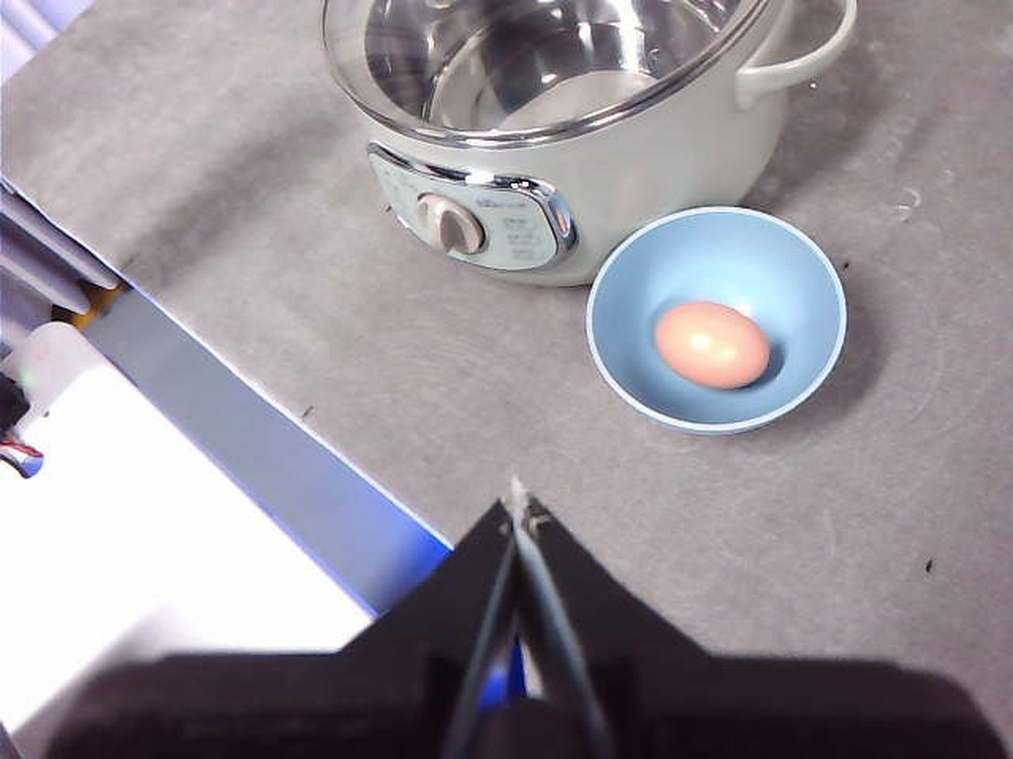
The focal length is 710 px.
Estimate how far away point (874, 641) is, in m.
0.320
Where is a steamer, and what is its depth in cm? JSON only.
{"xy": [633, 158], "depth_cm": 33.0}
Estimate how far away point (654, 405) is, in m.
0.358
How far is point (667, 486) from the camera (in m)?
0.373
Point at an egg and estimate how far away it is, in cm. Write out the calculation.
Pixel: (713, 342)
Edge pixels: (655, 330), (769, 359)
Span in pixels = √((769 - 655)² + (359 - 330)²) = 118 px
Actual span ≈ 5.8 cm
Distance = focal length · actual span / span in pixels = 710 · 5.8 / 118 = 34.9 cm
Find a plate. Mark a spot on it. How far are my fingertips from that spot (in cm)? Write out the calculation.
Where the fingertips would meet: at (518, 515), depth ≈ 13.4 cm
Plate: at (792, 291), depth ≈ 36.7 cm
Ahead = object depth - fingertip depth = 36.7 - 13.4 = 23.3 cm
Right of the fingertips ≈ 14.0 cm
Down from the fingertips ≈ -7.0 cm
Distance = √(ahead² + right² + down²) = √(23.3² + 14.0² + (-7.0)²) = 28.1 cm
